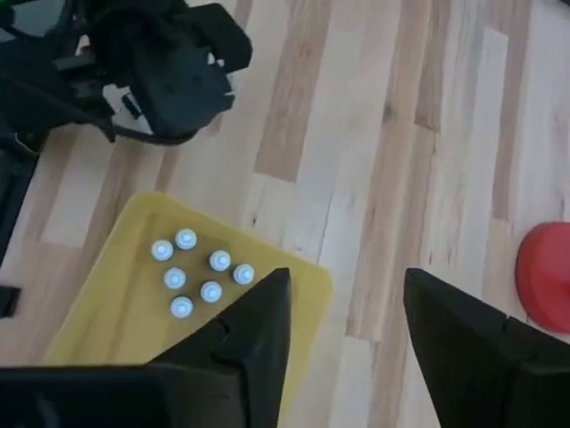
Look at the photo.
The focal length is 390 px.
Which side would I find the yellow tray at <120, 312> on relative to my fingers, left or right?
Left.
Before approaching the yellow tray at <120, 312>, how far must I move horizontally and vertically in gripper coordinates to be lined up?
Left 18.1 centimeters, down 14.5 centimeters.
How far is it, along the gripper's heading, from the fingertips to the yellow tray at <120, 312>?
19.4 centimeters.
